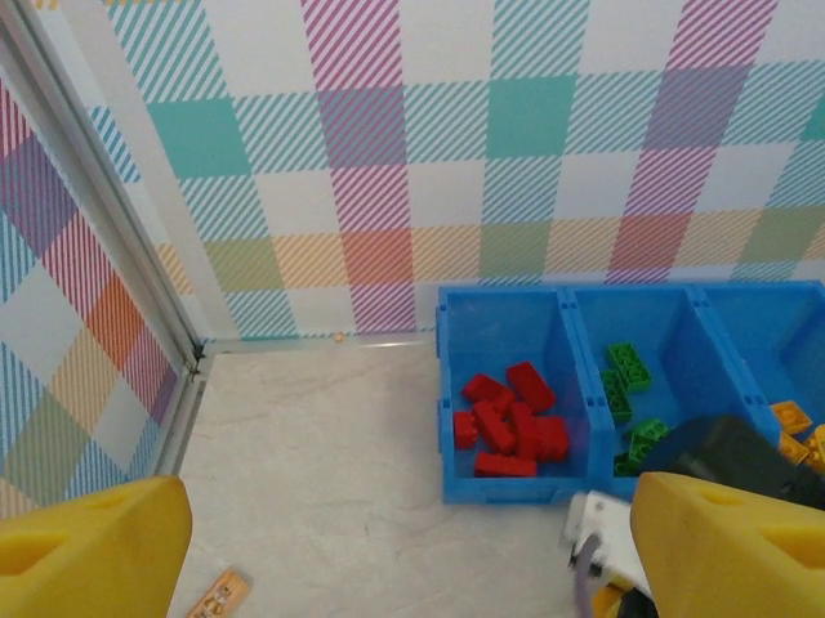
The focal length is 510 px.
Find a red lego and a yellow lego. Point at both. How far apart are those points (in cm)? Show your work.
Red lego: at (525, 380), depth: about 62.3 cm
Yellow lego: at (794, 421), depth: about 57.1 cm
Offset in the image plane: about 29.9 cm
Depth offset = 62.3 - 57.1 = 5.2 cm
Straight-line distance = sqrt(offset in the image plane^2 + depth offset^2) = sqrt(29.9^2 + 5.2^2) = 30.3 cm
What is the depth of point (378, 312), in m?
0.724
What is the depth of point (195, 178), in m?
0.572
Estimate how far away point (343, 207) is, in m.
0.606
